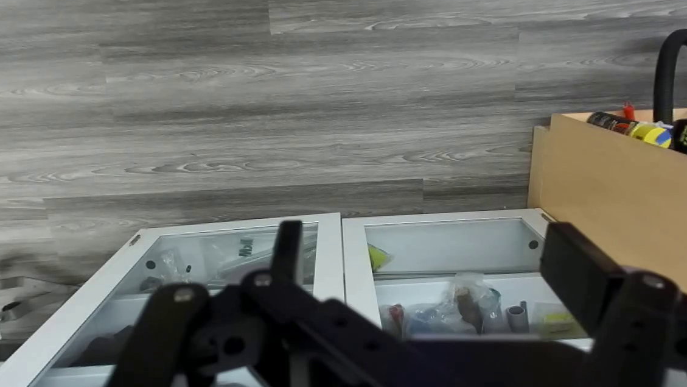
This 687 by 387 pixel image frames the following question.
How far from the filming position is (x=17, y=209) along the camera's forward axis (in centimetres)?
146.7

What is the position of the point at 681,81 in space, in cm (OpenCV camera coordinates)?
(104.1, -34.5, 138.2)

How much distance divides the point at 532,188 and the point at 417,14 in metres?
0.67

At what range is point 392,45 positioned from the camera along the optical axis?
1334mm

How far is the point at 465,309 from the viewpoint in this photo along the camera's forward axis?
105.7 centimetres

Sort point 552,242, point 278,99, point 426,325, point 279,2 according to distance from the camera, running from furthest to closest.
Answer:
point 278,99 → point 279,2 → point 426,325 → point 552,242

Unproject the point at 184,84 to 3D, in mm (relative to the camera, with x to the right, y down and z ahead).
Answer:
(-482, -331, 1351)

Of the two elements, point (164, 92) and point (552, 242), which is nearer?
point (552, 242)

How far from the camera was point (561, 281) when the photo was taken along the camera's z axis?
0.486ft

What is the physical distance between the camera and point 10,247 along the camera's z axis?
1.51m

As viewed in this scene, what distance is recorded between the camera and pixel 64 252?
4.987 ft

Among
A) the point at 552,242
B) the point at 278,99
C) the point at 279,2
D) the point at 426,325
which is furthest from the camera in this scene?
the point at 278,99

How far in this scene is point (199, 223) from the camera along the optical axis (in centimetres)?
150.4

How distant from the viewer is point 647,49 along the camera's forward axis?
4.444 ft

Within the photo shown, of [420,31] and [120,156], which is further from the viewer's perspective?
[120,156]

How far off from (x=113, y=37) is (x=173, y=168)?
16.44 inches

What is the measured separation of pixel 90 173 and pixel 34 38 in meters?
0.42

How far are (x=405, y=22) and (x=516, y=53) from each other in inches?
13.87

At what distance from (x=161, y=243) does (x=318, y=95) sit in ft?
2.15

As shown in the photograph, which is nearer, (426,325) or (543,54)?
(426,325)

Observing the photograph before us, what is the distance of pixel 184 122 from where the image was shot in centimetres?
139.0

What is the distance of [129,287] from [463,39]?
1167 millimetres

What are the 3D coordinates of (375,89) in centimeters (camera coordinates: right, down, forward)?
(9.7, -32.1, 137.5)
